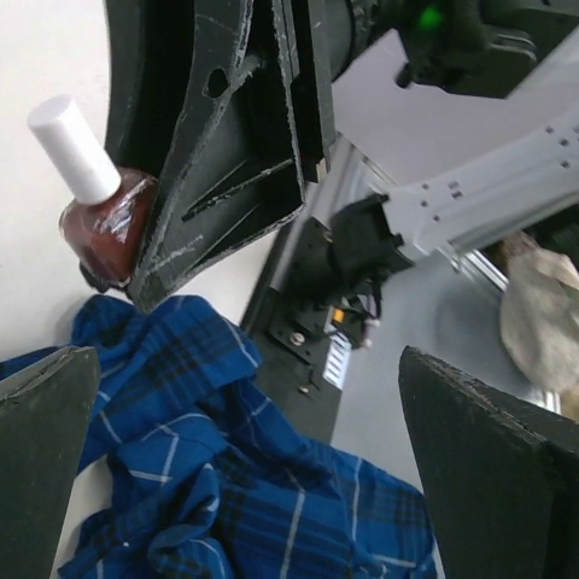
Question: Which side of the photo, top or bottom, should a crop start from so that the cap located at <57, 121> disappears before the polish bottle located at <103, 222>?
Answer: top

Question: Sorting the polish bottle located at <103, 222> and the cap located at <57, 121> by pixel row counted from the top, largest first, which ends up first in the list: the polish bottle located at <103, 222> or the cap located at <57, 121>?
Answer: the polish bottle

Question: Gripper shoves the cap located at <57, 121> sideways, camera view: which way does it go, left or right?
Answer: left

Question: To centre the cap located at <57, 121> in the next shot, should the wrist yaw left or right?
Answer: left

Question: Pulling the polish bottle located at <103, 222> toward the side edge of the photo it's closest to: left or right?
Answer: left

